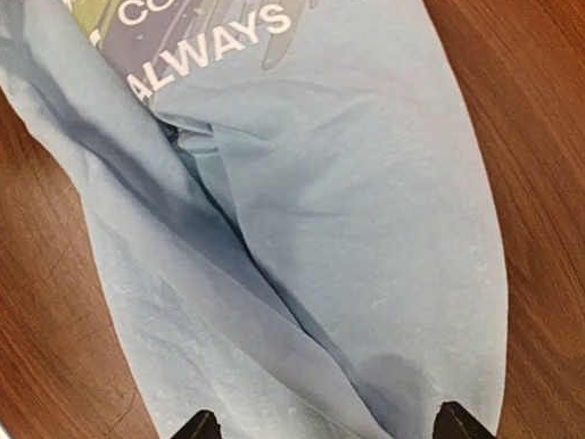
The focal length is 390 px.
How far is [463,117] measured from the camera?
0.12 m

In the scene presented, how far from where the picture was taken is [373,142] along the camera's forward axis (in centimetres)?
11.5

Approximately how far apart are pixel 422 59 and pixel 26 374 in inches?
9.10

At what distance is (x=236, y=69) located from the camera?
0.406 ft

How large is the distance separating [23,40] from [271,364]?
18.8cm

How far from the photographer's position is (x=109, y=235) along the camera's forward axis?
146 millimetres

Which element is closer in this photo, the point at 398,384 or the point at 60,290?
the point at 398,384

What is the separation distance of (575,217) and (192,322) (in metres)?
0.18

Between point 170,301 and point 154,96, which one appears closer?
point 154,96

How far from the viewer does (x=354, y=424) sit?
12.0 cm

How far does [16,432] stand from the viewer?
157mm

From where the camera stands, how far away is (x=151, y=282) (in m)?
0.14

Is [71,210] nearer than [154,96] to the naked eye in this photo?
No

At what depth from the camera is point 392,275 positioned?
0.401 ft

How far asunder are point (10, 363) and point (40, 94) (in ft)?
0.44

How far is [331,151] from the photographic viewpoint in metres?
0.12

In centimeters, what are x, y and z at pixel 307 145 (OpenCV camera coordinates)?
(0.5, -2.3, 11.7)

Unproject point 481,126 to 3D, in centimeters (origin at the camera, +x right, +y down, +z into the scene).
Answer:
(8.1, -4.0, 14.9)

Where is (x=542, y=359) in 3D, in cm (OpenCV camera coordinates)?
(11.7, 6.7, 14.7)

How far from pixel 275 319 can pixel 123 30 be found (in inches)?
4.63

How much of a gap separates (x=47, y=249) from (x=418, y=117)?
0.17m
